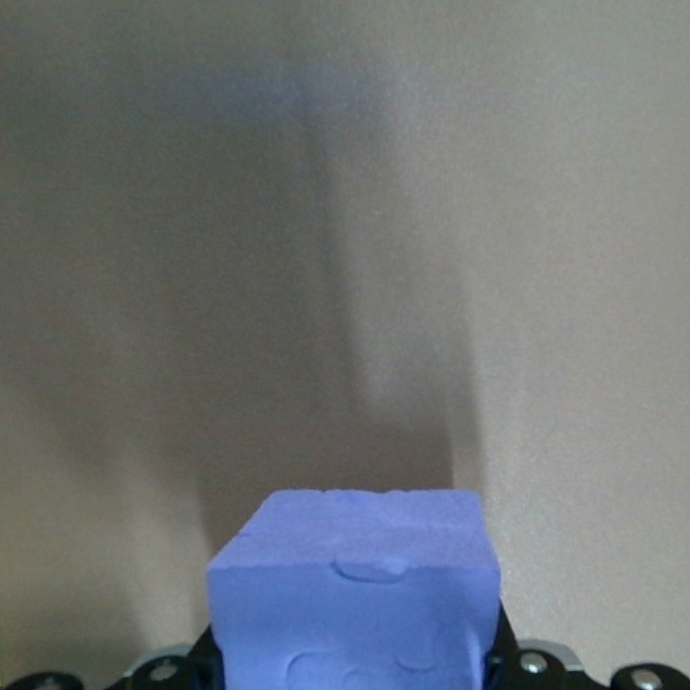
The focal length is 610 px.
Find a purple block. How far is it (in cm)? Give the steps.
Location: (356, 607)
Endpoints: (212, 624), (496, 624)
Span in pixels = 496 − 212 = 284 px
Real span ≈ 5.4 cm
Distance from the camera = focal length × real span / span in pixels = 610 × 5.4 / 284 = 11.6 cm
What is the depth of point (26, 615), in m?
0.18
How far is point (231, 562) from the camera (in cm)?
11.5
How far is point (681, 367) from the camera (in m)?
0.20
